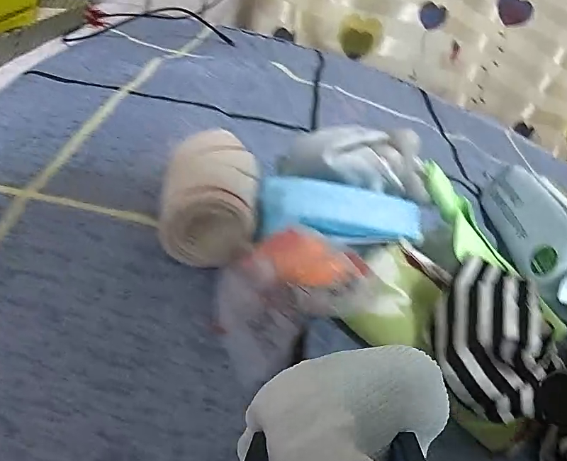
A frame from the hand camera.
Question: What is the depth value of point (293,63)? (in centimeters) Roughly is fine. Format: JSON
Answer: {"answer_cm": 52}

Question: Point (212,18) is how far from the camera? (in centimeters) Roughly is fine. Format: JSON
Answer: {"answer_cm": 65}

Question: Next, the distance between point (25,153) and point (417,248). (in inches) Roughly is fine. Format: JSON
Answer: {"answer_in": 10}

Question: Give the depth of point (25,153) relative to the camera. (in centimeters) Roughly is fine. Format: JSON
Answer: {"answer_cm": 25}

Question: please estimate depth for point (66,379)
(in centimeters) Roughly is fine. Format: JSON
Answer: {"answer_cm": 15}

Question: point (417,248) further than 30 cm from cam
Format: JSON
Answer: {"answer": false}

